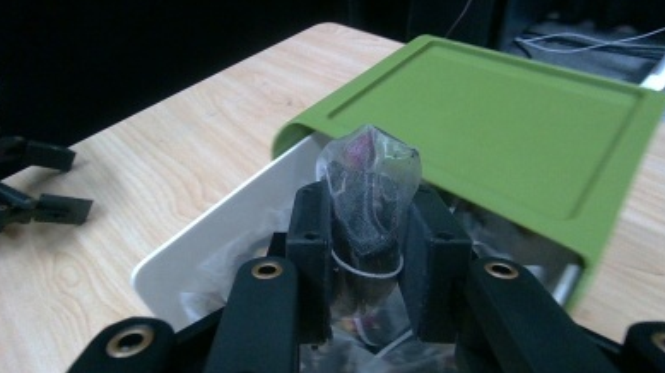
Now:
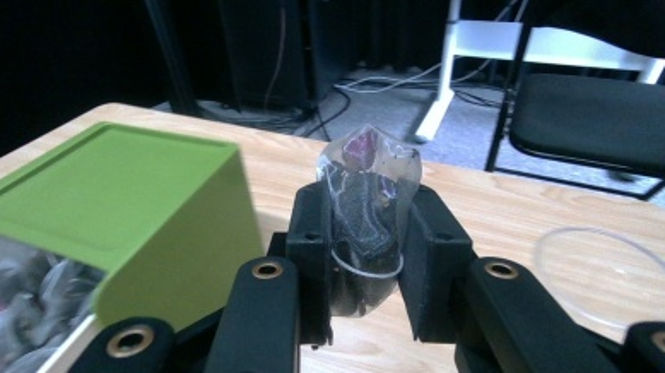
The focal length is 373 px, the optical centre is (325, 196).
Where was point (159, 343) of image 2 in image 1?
on the gripper
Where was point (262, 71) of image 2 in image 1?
[444, 10]
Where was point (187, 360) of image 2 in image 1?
on the gripper
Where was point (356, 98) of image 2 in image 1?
[538, 57]
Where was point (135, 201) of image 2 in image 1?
[540, 147]
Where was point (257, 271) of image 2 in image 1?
on the gripper
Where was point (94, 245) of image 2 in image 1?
[526, 202]
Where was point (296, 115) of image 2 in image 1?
hidden
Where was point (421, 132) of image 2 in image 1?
hidden
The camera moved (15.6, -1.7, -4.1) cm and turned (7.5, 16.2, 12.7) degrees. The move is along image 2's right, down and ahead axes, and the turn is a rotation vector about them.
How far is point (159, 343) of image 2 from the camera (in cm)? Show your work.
In image 1: it moves with the camera, so can't triangulate
Estimated depth ≈ 5.7 cm
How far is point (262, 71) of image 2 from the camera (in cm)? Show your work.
In image 1: (444, 10)
Lens distortion: small
Without the rotation = (444, 10) rotated by (-7.5, -16.2, -12.7) degrees = (298, 64)
Shift in x = 298 - 262 = 36 px
Pixels from centre = 298 - 325 = -27 px
Depth = (focal length * move right - pixels from centre * move ahead) / shift = (373 * 15.6 - (-27) * (-4.1)) / 36 = (5818.8 - 110.7) / 36 = 5708.1 / 36 = 158.6 cm
